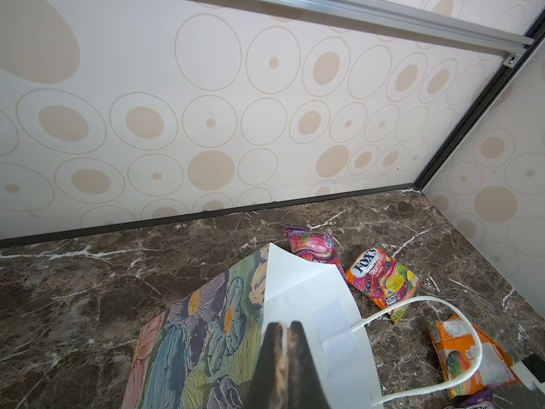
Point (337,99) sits 507 mm from the camera.
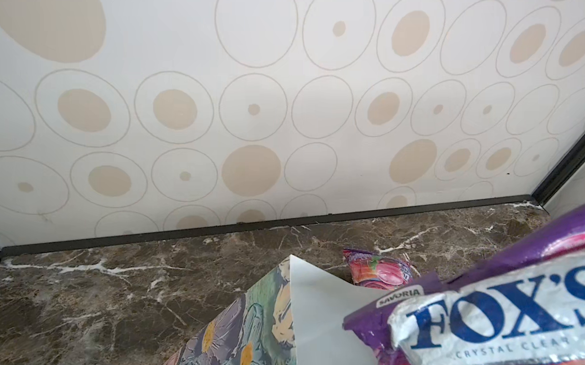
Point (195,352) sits 221 mm from the camera.
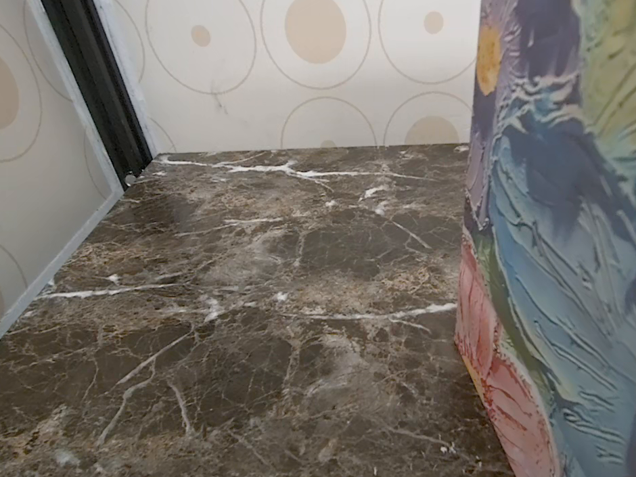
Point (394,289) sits 289 mm from the camera.
